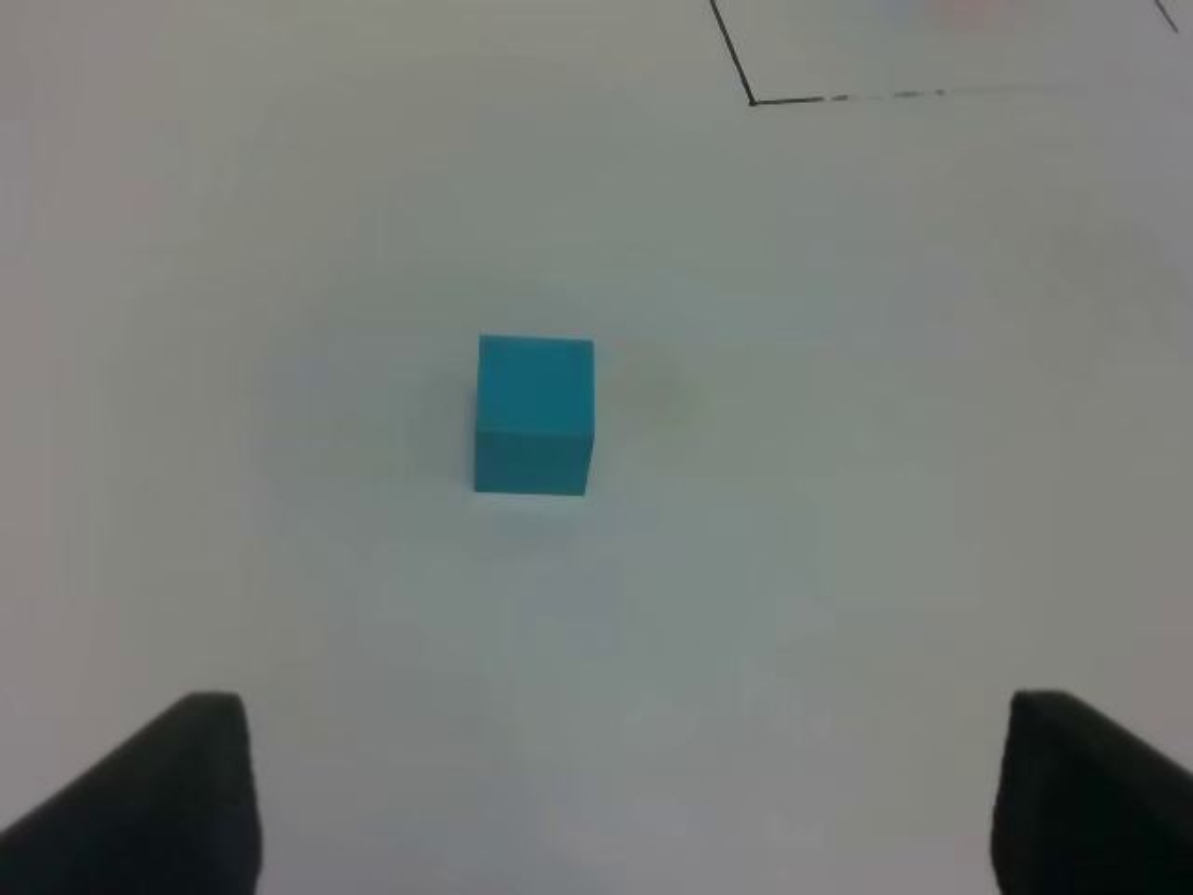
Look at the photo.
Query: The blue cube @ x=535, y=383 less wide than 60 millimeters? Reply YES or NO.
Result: YES
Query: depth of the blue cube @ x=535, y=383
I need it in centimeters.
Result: Estimated at 37.1 centimeters.
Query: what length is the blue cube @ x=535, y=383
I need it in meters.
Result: 0.053 meters.
